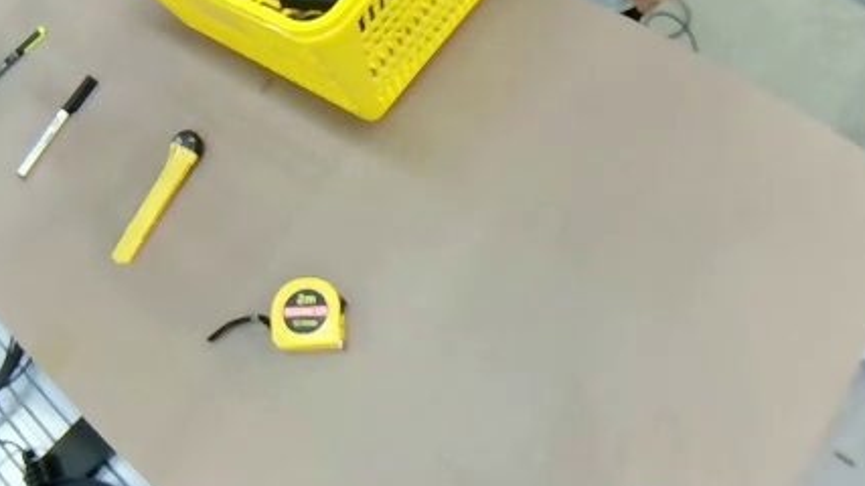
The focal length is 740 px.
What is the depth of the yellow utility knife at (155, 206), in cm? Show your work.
Actual size ≈ 14.1 cm
Opposite edges: (126, 262), (195, 132)
Size in pixels = √((195 − 126)² + (262 − 132)²) = 147 px
Distance from the camera = focal length × actual size ÷ size in pixels = 740 × 14.1 ÷ 147 = 71.0 cm
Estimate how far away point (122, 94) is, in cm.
74.1
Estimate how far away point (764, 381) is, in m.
0.518
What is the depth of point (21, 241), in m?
0.710
